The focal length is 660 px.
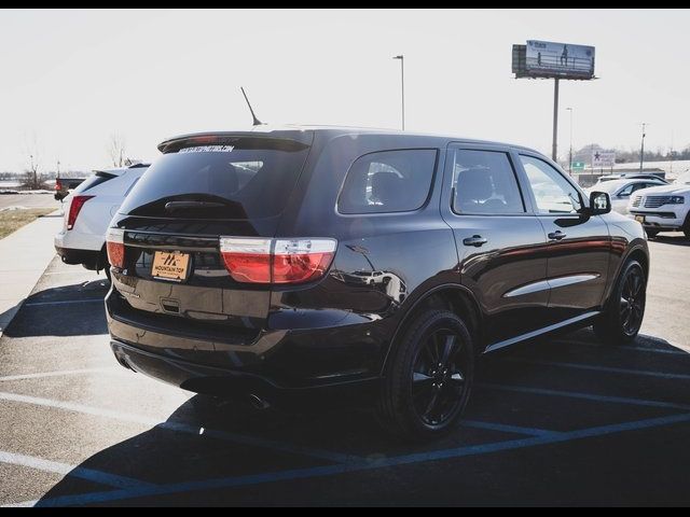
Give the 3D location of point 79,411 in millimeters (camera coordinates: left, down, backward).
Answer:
(1717, 993, -4281)

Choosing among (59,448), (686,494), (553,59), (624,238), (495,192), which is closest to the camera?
(686,494)

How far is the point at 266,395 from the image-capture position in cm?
306

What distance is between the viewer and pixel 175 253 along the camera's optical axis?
3316mm

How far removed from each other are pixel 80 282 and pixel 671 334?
788cm

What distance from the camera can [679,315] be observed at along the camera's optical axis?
7113 millimetres

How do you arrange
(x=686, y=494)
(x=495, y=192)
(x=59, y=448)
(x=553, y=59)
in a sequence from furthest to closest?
(x=553, y=59)
(x=495, y=192)
(x=59, y=448)
(x=686, y=494)

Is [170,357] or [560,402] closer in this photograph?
[170,357]

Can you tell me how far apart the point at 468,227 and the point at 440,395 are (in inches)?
39.1

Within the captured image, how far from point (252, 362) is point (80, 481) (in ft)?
3.65

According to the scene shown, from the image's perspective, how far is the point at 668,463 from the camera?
3424mm

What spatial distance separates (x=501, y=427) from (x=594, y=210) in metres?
2.16

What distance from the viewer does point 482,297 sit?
3994 millimetres

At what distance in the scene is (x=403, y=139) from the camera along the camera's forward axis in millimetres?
3752

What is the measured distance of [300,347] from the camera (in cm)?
302

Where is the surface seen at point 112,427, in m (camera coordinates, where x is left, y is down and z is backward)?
(1.41, 1.02, -4.01)

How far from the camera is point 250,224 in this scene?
10.1 ft

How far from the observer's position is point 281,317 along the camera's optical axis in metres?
3.02

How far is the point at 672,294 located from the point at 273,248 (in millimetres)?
6956

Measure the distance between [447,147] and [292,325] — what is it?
5.49 feet

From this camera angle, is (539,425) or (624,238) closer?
(539,425)

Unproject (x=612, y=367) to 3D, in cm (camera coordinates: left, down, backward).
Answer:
(-209, 85, -518)

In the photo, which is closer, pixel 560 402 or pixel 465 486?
pixel 465 486
